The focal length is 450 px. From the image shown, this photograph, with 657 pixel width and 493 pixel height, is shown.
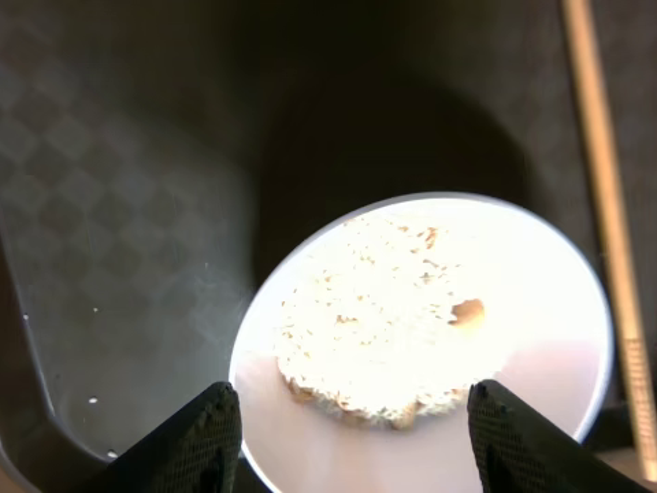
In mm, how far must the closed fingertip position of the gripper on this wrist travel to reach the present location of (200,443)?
30

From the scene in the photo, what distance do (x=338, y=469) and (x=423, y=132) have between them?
0.13 m

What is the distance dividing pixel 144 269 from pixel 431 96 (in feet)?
0.40

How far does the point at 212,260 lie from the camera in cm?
16.7

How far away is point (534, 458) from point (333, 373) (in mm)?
118

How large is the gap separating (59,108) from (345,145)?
9.5cm

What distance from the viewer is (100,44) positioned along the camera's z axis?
0.474 ft

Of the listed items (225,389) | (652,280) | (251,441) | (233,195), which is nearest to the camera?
(225,389)

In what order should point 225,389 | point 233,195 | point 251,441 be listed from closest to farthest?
point 225,389
point 251,441
point 233,195

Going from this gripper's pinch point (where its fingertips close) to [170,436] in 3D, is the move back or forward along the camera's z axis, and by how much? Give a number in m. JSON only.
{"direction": "back", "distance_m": 0.022}

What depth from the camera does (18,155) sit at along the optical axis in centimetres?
15.2

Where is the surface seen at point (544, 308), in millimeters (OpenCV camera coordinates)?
(77, 22, 155)

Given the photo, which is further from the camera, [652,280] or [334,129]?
[652,280]

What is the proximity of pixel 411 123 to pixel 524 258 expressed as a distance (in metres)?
0.06

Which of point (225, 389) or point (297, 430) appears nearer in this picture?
point (225, 389)

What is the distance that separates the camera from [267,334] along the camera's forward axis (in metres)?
0.16

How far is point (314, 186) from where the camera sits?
0.531 ft

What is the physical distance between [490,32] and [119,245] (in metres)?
0.15

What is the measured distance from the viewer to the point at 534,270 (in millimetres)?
150

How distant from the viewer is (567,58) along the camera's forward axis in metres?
0.15

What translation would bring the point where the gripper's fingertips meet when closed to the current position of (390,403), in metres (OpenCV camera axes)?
(0.022, 0.030, 0.086)

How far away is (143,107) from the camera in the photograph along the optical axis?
15.1 cm

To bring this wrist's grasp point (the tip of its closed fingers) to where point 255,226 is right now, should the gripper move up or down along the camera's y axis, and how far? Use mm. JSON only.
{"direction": "up", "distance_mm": 41}

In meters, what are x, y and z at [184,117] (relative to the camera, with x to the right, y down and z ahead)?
(-0.049, -0.044, 0.152)

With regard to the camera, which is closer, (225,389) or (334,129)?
(225,389)

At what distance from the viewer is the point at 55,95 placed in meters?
0.15

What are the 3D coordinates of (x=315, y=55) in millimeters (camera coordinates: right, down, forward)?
(-4, -64, 150)
